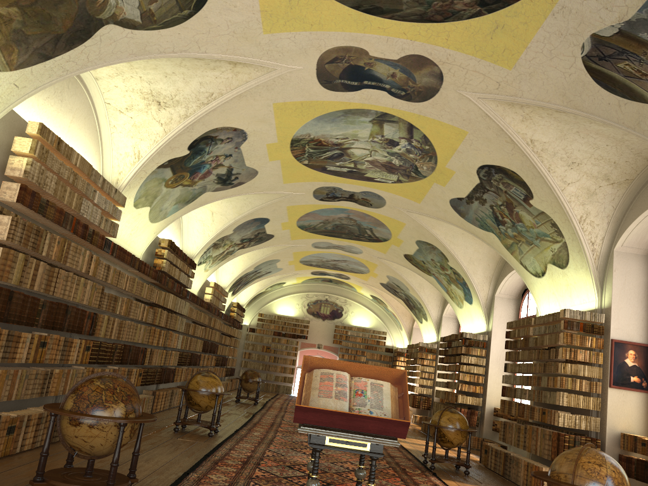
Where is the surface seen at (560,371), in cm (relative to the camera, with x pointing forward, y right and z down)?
(1165, 491, 243)

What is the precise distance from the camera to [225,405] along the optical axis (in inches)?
839

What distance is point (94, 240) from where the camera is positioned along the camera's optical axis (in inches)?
426

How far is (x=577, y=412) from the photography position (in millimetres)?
12482

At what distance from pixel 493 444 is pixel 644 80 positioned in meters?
9.96

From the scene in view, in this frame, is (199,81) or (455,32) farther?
(199,81)

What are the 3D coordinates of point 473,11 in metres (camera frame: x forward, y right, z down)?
(8.49, 2.25, -3.67)

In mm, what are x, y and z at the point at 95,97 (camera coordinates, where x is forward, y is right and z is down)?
(11232, -4567, -3132)

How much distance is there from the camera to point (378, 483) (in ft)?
32.4

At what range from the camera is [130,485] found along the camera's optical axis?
6862 mm

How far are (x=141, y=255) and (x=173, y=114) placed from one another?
5122mm

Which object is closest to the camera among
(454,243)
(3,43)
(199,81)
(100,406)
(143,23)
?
(100,406)

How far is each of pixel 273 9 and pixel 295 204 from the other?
10793 mm

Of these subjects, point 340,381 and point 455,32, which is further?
point 455,32

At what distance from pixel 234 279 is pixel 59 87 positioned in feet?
59.8

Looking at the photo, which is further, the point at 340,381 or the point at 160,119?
the point at 160,119

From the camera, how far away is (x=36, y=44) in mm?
7548

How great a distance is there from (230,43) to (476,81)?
442 centimetres

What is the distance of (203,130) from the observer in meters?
12.3

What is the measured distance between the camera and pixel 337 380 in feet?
21.0

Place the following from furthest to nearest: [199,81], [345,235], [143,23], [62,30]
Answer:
[345,235]
[199,81]
[143,23]
[62,30]

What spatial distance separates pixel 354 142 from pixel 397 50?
4.30m

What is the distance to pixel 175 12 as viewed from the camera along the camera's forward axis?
8425mm
